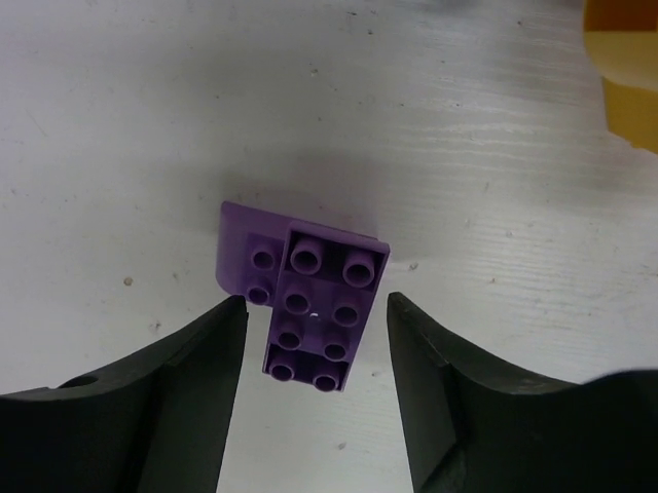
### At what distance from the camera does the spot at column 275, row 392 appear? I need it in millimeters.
~212 mm

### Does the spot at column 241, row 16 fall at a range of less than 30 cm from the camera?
yes

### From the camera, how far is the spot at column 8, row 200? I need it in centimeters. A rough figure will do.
~17 cm

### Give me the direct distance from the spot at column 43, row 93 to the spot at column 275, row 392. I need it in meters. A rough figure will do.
~0.17 m

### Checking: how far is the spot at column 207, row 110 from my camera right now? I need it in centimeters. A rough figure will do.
~14 cm

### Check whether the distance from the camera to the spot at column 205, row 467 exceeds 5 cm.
yes

